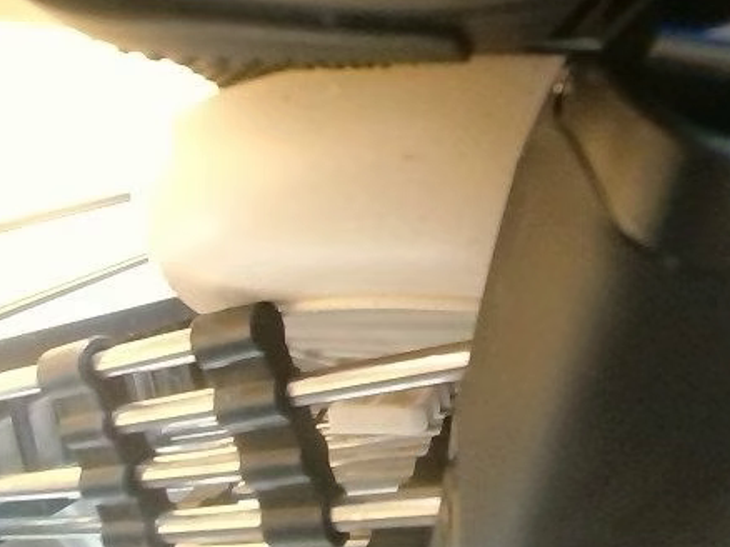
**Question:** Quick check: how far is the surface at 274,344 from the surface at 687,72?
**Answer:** 0.084 m.

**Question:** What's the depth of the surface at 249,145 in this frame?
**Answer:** 0.098 m.

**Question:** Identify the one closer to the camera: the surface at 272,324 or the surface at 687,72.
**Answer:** The surface at 687,72.

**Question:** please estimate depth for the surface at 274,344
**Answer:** 0.106 m.

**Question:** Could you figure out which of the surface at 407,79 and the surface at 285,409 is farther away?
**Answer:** The surface at 285,409.

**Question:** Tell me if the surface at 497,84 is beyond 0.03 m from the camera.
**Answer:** Yes.

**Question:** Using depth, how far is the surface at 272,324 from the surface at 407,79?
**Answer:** 0.055 m.

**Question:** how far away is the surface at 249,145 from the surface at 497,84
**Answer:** 0.048 m.

